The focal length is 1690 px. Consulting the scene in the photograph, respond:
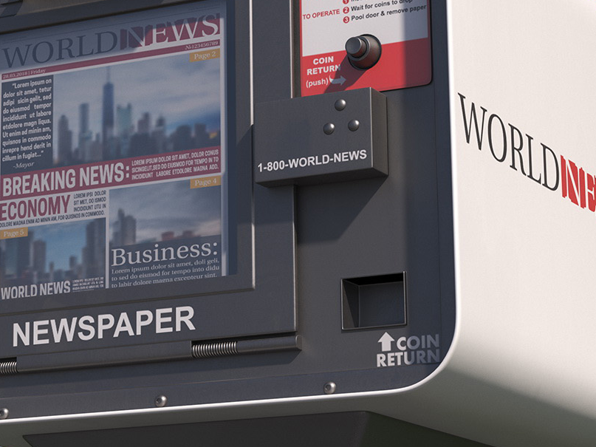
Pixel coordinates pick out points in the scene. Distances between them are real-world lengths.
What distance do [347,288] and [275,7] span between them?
2.24 ft

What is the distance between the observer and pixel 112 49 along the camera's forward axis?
4070 mm

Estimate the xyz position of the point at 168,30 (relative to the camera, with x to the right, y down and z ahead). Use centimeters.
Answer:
(-31, -46, 402)

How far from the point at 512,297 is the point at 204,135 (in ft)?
2.60

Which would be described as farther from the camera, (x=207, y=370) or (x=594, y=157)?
(x=594, y=157)

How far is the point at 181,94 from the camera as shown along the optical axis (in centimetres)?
398

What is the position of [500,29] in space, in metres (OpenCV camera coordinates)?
(0.47, -0.45, 3.99)

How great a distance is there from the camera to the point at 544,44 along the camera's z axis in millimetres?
4306

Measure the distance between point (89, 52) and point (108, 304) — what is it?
63 centimetres

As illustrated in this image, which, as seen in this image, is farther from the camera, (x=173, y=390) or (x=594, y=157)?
(x=594, y=157)

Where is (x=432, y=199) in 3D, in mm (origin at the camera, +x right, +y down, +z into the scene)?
(289, -53, 3691)

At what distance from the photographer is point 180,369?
3.84 m

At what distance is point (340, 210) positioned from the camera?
3.78 metres

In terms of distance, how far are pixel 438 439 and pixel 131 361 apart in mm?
792

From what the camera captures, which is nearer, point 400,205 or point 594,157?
point 400,205

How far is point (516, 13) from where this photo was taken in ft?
13.5

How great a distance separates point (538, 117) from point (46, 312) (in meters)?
1.29

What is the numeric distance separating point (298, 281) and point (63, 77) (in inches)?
32.4

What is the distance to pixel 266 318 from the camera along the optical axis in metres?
3.76

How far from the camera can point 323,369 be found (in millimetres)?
3715

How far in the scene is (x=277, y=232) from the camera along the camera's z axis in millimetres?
3795
